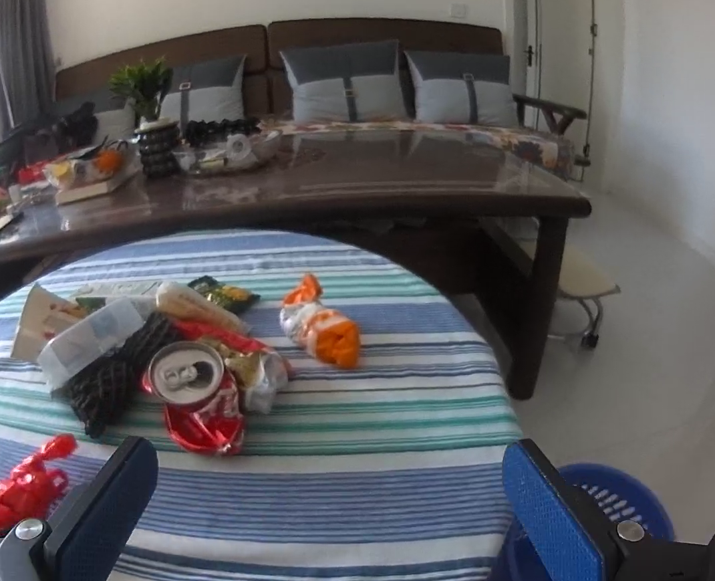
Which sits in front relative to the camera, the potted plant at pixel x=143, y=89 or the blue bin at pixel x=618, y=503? the blue bin
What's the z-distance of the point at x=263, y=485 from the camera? 23.5 centimeters
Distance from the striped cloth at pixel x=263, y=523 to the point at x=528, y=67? 370.5 centimeters
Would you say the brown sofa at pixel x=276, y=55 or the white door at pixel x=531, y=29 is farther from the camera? the white door
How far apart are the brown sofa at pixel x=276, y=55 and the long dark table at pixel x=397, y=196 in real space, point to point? 169.1 centimeters
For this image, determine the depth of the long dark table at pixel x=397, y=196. 63.5 centimeters
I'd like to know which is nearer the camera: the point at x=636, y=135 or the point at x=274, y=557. the point at x=274, y=557
